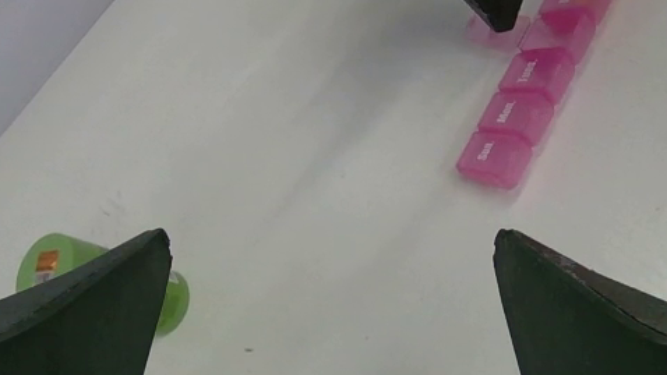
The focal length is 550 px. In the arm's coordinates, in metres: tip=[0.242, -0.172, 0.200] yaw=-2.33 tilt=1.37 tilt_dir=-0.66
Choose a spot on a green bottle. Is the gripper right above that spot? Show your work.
Green bottle: at (56, 254)
Where the gripper would land: (489, 343)
Offset right in the image ≈ -0.228 m
Offset up in the image ≈ 0.054 m
Image right, in the arm's axes = (cos(yaw), sin(yaw)) = (cos(-2.33), sin(-2.33)) = (-0.688, -0.725)
Image up, in the arm's axes = (-sin(yaw), cos(yaw)) = (0.725, -0.688)
Move = offset right * image right + offset up * image up = -0.228 * (-0.688, -0.725) + 0.054 * (0.725, -0.688) = (0.196, 0.128) m
New position = tip + move = (0.242, -0.172) + (0.196, 0.128) = (0.438, -0.044) m
Distance to move = sqrt(0.196^2 + 0.128^2) = 0.234 m
Lined up (within 0.02 m)? 0.234 >= 0.02, so no
